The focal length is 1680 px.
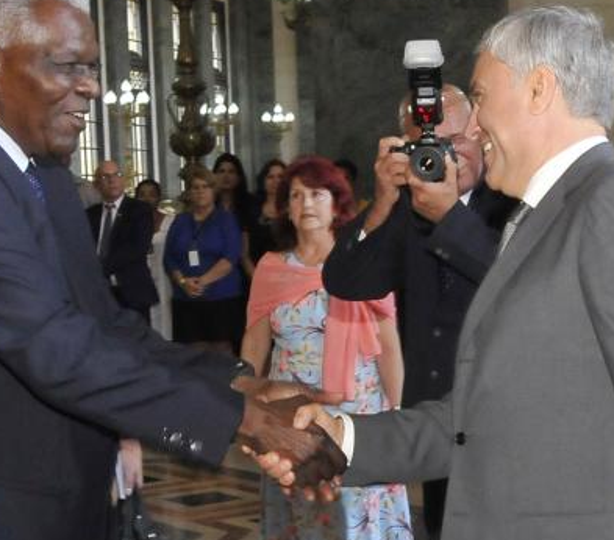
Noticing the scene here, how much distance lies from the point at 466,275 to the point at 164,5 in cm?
2946

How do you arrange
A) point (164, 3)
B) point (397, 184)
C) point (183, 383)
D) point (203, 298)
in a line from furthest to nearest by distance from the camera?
point (164, 3), point (203, 298), point (397, 184), point (183, 383)

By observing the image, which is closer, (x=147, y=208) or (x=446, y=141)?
(x=446, y=141)

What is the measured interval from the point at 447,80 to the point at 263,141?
3163 cm

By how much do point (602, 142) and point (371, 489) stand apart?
3.33 metres

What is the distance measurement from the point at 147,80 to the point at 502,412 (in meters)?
30.1

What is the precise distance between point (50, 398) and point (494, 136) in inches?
35.0

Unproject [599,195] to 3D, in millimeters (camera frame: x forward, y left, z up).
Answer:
(2463, -424, 107)

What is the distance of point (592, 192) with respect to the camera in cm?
248

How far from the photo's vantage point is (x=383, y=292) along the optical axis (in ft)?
15.1

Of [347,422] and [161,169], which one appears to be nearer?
[347,422]

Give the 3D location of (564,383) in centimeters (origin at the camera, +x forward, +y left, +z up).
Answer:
(248, -38, -17)

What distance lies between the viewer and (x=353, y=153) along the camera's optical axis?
7.98 m

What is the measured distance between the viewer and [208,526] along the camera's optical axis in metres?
7.97

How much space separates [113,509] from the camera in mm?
3381

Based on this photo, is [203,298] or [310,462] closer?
[310,462]

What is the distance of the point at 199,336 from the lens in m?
11.2

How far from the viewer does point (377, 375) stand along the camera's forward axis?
5.98 metres

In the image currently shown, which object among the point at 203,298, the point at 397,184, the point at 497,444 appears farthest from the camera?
the point at 203,298

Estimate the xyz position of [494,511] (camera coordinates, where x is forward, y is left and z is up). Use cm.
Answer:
(254, -28, -36)

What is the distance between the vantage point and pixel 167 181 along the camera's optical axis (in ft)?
110

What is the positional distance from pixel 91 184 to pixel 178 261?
246cm

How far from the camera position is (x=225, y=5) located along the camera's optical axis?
38.1 m
